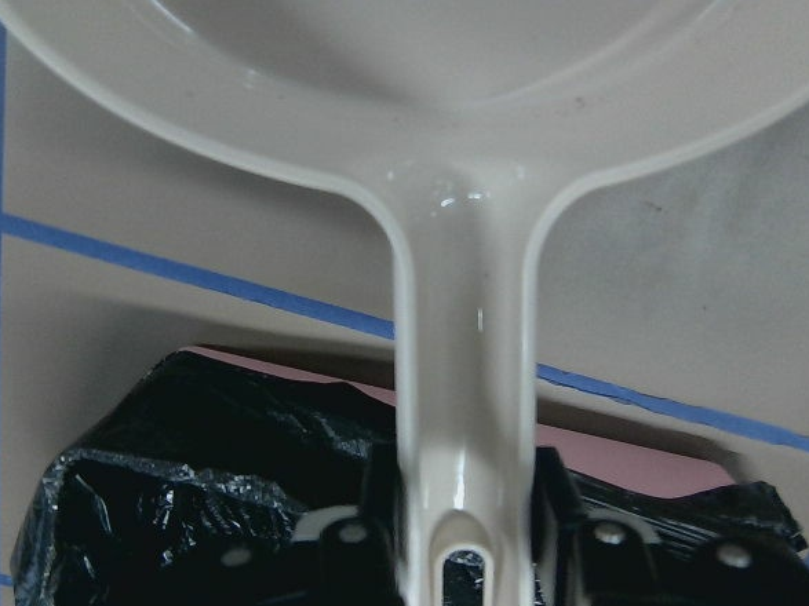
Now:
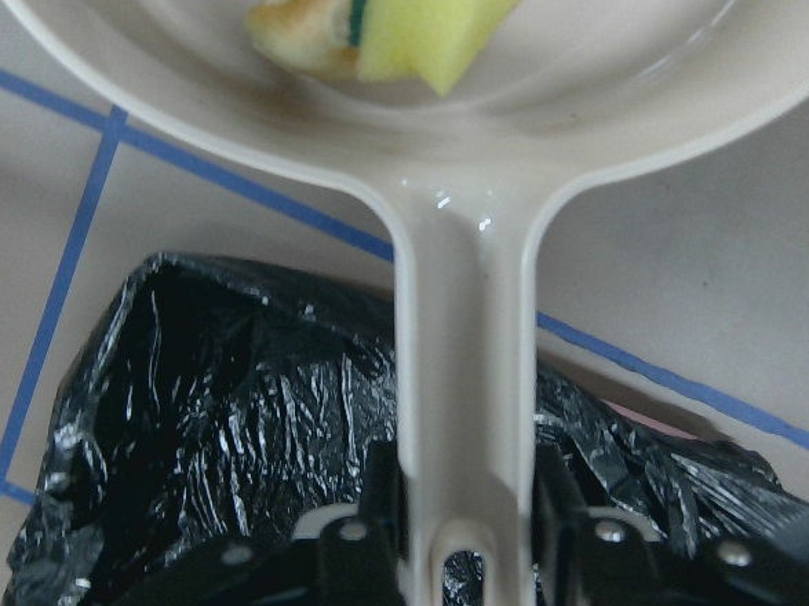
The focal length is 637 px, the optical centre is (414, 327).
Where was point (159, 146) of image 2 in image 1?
[49, 232]
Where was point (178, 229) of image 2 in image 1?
[99, 322]
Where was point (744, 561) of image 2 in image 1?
on the gripper
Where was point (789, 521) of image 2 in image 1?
hidden
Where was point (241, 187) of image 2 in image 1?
[160, 267]
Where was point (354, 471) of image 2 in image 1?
hidden
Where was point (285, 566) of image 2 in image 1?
on the gripper
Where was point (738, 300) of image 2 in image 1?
[741, 321]
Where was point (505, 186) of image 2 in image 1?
moved
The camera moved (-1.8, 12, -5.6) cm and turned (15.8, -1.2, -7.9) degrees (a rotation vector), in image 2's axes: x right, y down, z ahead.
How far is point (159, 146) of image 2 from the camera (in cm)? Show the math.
In image 1: (49, 232)
Lens distortion: small
With the camera's turn undone = (49, 232) rotated by (-15.8, 1.2, 7.9) degrees = (75, 361)
Disparity in y = 361 - 146 = 215 px
Pixels from centre = 361 - 327 = 34 px
Depth = (focal length × move down - pixels from centre × move ahead) / disparity = (637 × 12 - 34 × (-5.6)) / 215 = (7644 - (-190.4)) / 215 = 7834.4 / 215 = 36.4 cm
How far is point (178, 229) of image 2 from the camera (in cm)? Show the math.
In image 1: (99, 322)
Lens distortion: small
With the camera's turn undone = (99, 322) rotated by (-15.8, 1.2, 7.9) degrees = (99, 456)
Disparity in y = 456 - 229 = 227 px
Pixels from centre = 456 - 327 = 129 px
Depth = (focal length × move down - pixels from centre × move ahead) / disparity = (637 × 12 - 129 × (-5.6)) / 227 = (7644 - (-722.4)) / 227 = 8366.4 / 227 = 36.9 cm
